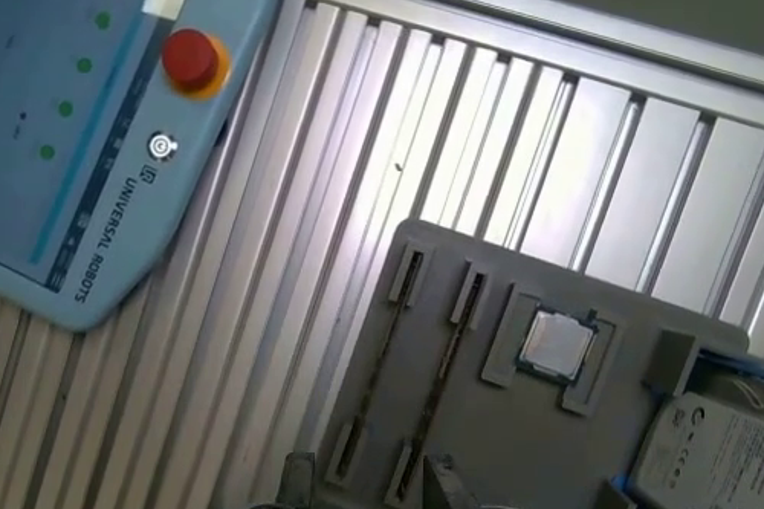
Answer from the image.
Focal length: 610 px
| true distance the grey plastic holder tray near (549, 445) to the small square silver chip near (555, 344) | 6.1 centimetres |
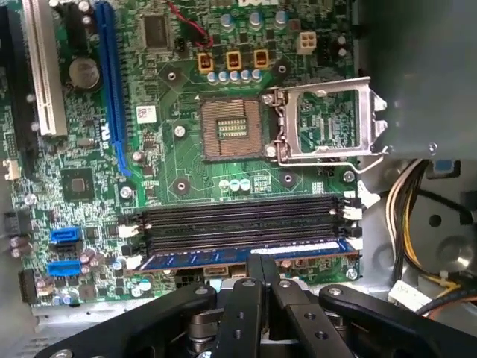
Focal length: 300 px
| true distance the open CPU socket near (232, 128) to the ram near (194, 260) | 9.1 centimetres |
